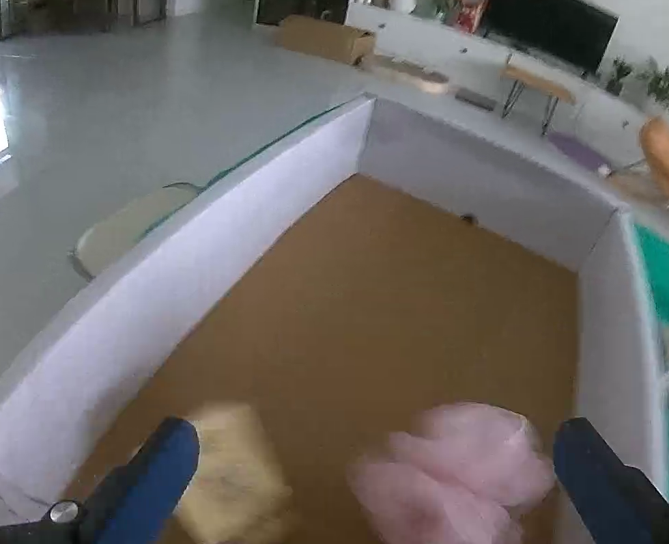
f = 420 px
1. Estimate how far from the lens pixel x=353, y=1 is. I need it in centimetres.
259.6 cm
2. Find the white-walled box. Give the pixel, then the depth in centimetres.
x=204, y=234, 25.9 cm
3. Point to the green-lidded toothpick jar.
I don't see a green-lidded toothpick jar.
